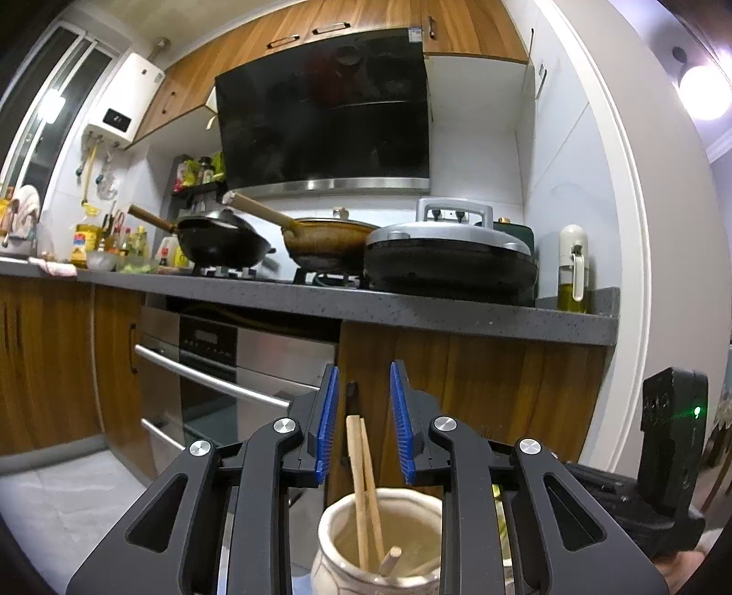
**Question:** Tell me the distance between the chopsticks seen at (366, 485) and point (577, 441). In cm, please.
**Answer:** Straight-line distance, the chopsticks seen at (366, 485) to point (577, 441): 40.2cm.

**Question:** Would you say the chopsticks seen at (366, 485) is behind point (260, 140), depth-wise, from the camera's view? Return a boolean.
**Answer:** False

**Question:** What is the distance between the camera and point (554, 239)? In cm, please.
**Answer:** The z-distance from the camera to point (554, 239) is 59.0cm.

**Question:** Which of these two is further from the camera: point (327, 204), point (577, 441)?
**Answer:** From the camera's viewpoint, the farther of point (327, 204) and point (577, 441) is point (327, 204).

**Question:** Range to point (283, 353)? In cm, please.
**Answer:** Seen from the camera, point (283, 353) lies at a depth of 46.0cm.

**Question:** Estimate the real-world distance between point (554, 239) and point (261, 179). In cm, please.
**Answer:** The direct distance between point (554, 239) and point (261, 179) works out to 109.8cm.

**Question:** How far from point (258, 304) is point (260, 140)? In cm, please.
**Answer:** The direct distance between point (260, 140) and point (258, 304) works out to 87.7cm.

